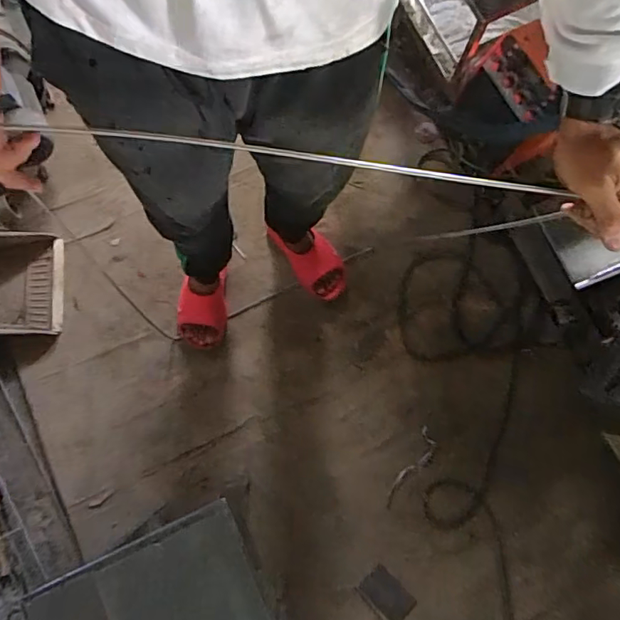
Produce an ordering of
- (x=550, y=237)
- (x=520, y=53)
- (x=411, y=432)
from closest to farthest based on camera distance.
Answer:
(x=520, y=53) < (x=550, y=237) < (x=411, y=432)

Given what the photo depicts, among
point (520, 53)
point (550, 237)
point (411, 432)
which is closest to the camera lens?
point (520, 53)

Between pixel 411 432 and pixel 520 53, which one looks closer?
pixel 520 53

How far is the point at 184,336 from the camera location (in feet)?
4.028

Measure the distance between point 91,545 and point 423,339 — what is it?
35.17 inches

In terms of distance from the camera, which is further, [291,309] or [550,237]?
[291,309]

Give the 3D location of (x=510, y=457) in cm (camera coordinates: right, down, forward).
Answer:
(47.5, 34.9, 124.7)

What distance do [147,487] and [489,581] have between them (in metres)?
0.818

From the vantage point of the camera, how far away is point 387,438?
1.253 meters

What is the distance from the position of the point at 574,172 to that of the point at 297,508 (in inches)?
38.76

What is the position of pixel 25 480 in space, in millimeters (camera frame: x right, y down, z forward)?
(-658, 393, 1188)

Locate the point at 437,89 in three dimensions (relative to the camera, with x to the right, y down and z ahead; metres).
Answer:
(0.335, -0.581, 1.354)

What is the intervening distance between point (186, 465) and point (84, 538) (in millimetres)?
267

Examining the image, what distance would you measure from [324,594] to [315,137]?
40.19 inches

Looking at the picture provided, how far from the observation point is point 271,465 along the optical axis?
3.961 ft

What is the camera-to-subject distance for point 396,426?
125.7cm

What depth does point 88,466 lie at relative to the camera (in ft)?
3.876

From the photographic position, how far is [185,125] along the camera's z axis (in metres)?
0.558

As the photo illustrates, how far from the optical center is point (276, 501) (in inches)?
46.76

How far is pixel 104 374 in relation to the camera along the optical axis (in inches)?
49.04

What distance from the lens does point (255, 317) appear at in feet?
4.224

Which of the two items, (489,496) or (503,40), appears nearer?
(503,40)

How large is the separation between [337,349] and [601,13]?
3.169ft
